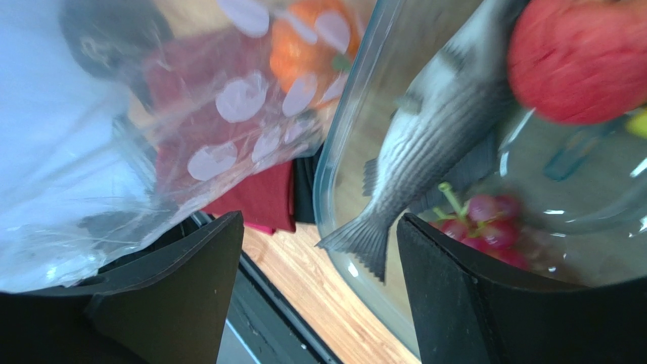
(1) Give the range difference of the spot at x=342, y=173 relative to the red apple at x=581, y=56. Use metres.
Solution: Approx. 0.189 metres
(2) Compute the depth of the spot at x=183, y=347 in camera coordinates. Use metres.
Solution: Approx. 0.087 metres
(3) The spot at x=523, y=255 and the spot at x=520, y=83: which is further from the camera?
Solution: The spot at x=523, y=255
(4) Is the spot at x=502, y=194 in front of the spot at x=479, y=336, as seen from the camera?
Solution: No
(5) How far is the grey fish at x=433, y=129 from where the picture was taken? Use metres.
Solution: Approx. 0.210 metres
(6) How far do you reckon the grey fish at x=433, y=129 is from the red apple at x=581, y=56? Use metres.
Solution: Approx. 0.083 metres
(7) Estimate how far from the lens the spot at x=390, y=200 is. Use metres.
Solution: Approx. 0.232 metres
(8) Distance, the spot at x=479, y=336 to the spot at x=342, y=173? Use metres.
Solution: Approx. 0.261 metres
